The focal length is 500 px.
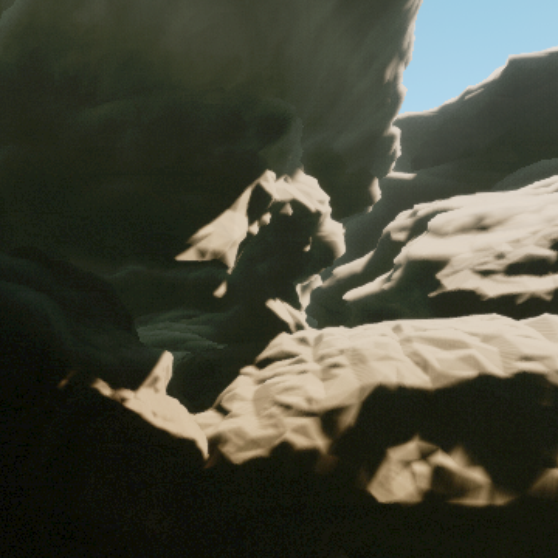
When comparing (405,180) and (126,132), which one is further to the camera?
(405,180)

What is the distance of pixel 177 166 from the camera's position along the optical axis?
1718 cm

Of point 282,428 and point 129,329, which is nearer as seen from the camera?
point 282,428

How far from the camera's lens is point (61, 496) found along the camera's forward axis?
1157cm

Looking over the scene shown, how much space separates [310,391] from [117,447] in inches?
205

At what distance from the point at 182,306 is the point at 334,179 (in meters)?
19.2

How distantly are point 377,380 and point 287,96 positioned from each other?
50.1 ft

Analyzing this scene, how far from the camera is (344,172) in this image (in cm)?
3336

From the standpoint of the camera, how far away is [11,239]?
49.6ft

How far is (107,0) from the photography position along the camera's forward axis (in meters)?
20.3

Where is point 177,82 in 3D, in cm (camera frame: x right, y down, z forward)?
(-404, -773, 1957)

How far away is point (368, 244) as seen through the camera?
4740 cm

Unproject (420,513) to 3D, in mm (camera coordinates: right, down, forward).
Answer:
(3330, 5552, 11761)

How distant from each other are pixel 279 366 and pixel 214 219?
5.11 meters

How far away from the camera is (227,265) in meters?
14.5

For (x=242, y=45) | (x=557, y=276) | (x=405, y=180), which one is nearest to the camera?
(x=557, y=276)

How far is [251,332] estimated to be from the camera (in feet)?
61.2

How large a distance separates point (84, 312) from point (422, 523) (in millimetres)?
10467

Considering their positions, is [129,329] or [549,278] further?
[549,278]

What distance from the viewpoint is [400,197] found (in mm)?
44291

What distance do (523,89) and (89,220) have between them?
46.0 m

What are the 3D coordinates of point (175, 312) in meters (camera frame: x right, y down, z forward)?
(-3.68, 1.20, 17.50)

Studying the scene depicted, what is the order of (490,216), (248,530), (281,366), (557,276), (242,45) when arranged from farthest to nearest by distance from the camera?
(490,216) > (242,45) > (557,276) > (281,366) > (248,530)
